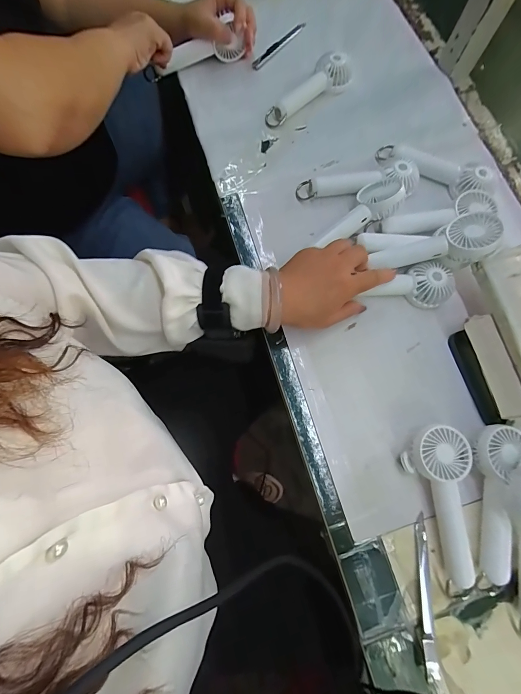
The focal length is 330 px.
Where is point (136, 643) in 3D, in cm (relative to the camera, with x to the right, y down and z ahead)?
(-5.4, 13.0, 14.3)

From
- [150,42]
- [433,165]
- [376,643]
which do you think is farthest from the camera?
[433,165]

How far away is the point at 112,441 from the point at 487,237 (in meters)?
0.42

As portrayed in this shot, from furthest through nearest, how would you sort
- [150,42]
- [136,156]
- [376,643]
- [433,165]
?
[136,156], [433,165], [150,42], [376,643]

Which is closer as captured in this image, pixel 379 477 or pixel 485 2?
pixel 379 477

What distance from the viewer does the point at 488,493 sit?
1.124ft

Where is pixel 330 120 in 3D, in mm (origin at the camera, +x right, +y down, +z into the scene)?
(106, -343, 494)

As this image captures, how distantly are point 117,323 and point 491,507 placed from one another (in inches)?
16.69

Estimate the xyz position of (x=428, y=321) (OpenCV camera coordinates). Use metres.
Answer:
(0.210, -0.031, 0.407)

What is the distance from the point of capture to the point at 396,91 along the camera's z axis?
513mm

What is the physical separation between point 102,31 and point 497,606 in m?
0.74

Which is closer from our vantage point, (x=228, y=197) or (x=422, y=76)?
(x=228, y=197)

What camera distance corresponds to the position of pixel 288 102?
0.49 metres

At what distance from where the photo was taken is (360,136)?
1.583 feet

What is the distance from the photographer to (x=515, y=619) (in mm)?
315

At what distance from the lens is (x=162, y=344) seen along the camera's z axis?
0.39 meters

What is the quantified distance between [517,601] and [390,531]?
13.3 cm

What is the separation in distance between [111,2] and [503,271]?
0.70m

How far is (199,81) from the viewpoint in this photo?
20.24 inches

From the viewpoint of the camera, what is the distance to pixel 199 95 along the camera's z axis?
19.61 inches

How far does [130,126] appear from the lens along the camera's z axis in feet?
2.11

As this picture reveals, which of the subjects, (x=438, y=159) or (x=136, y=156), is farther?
(x=136, y=156)

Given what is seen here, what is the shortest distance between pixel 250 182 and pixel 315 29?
1.087 ft
